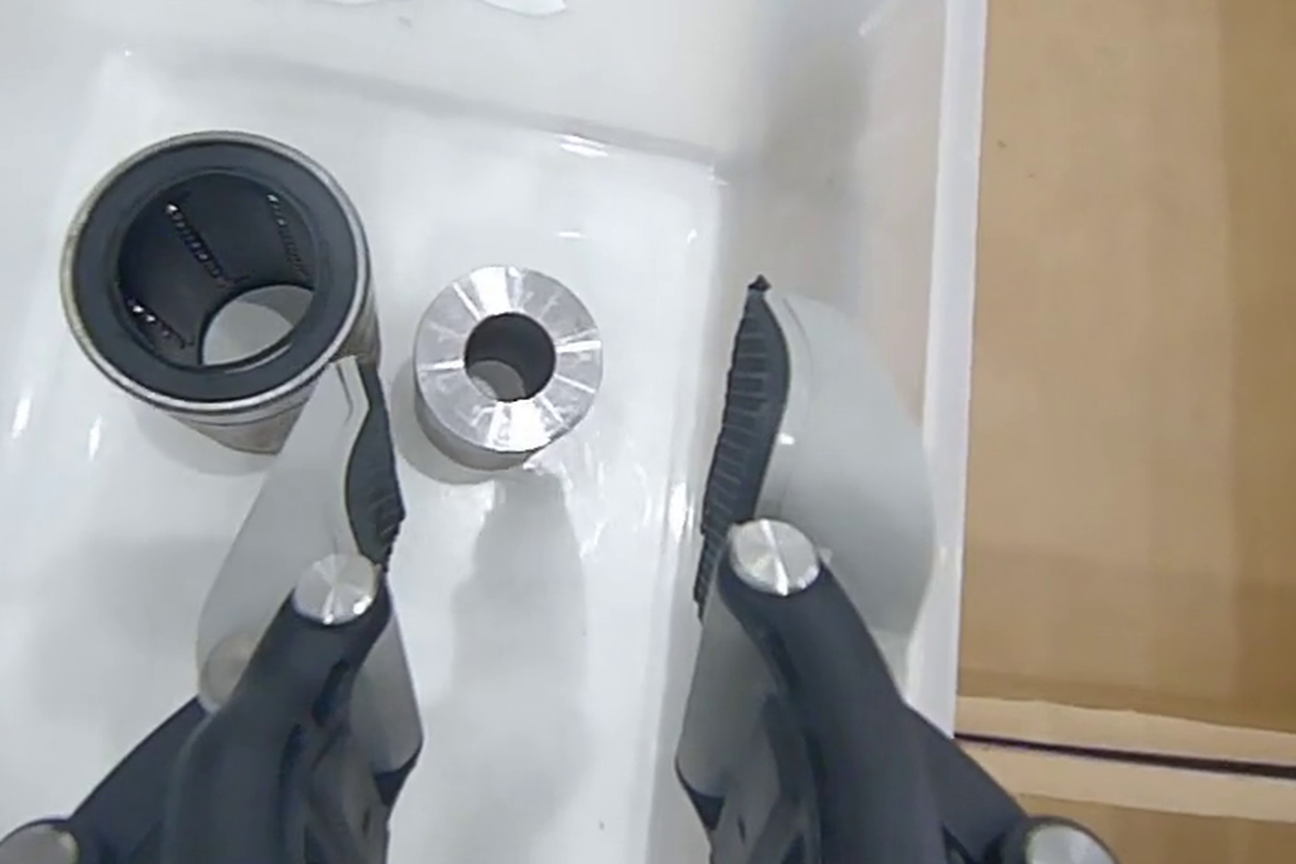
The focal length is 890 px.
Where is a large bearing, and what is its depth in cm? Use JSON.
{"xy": [212, 268], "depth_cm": 19.5}
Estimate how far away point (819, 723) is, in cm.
7.4
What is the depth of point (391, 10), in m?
0.21
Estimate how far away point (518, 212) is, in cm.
24.1
